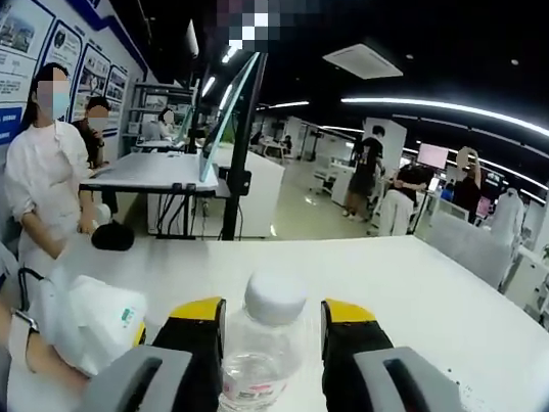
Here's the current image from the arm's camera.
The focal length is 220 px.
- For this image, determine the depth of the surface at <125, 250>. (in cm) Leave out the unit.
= 34
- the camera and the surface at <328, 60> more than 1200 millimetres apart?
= yep
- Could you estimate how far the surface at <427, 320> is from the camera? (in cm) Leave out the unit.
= 31
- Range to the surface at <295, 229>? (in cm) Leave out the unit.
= 255
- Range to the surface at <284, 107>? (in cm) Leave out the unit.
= 494
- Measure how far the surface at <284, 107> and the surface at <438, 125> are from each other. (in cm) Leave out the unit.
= 381
